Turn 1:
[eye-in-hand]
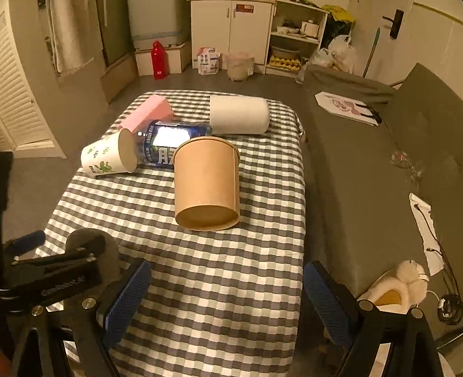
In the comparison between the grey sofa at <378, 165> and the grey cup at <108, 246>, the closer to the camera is the grey cup.
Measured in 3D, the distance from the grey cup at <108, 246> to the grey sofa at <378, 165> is 2.9 ft.
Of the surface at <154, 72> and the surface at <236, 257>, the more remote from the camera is the surface at <154, 72>.
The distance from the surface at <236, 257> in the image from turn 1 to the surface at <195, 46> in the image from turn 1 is 6.6 ft.
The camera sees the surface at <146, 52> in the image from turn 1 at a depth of 5.0 ft.
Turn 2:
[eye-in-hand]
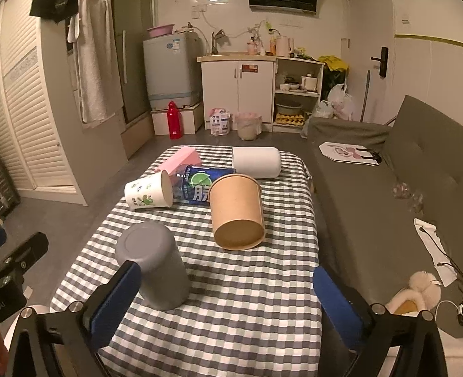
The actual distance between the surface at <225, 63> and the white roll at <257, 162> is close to 5.8 ft.
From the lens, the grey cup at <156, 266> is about 0.6 ft away.
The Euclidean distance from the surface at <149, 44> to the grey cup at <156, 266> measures 7.0 ft.
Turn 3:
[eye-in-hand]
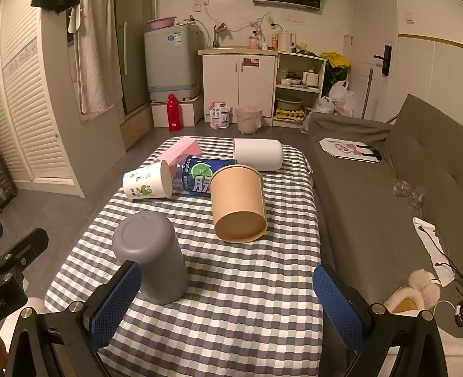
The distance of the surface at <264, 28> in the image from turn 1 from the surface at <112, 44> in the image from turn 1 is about 4.3 ft.
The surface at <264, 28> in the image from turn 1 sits 4.6 ft from the camera.
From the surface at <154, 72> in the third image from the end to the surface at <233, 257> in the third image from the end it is 6.4 ft.
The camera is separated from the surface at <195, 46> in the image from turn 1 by 5.3 ft.
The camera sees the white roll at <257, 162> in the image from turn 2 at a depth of 1.4 ft.
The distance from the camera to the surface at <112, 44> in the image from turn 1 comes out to 4.0 ft.
